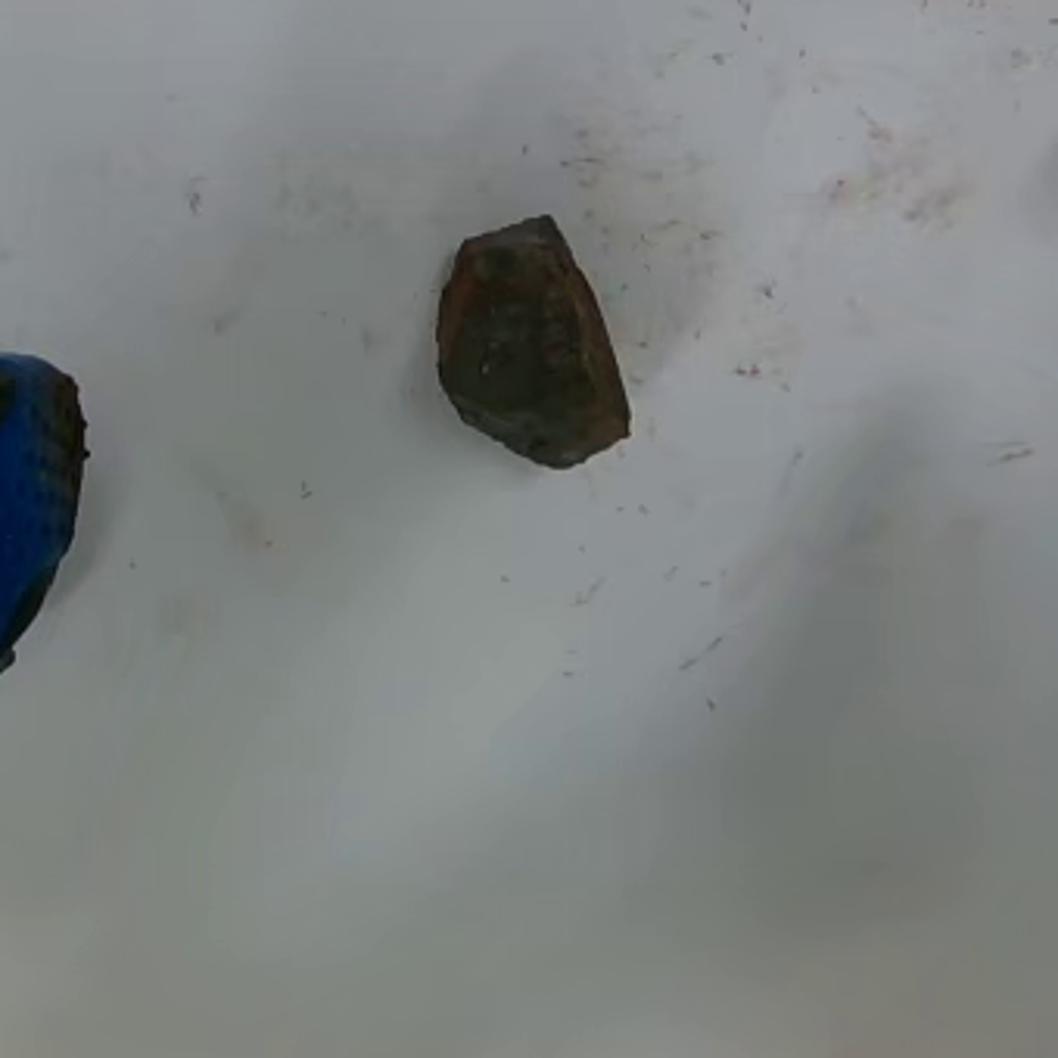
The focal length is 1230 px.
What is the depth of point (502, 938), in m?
0.184
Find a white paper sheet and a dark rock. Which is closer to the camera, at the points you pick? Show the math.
White paper sheet: pixel (406, 894), depth ≈ 17.9 cm
Dark rock: pixel (527, 340), depth ≈ 12.8 cm
Comparison: 12.8 < 17.9
Closer: dark rock
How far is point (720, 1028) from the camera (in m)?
0.194
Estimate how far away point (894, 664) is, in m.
0.168
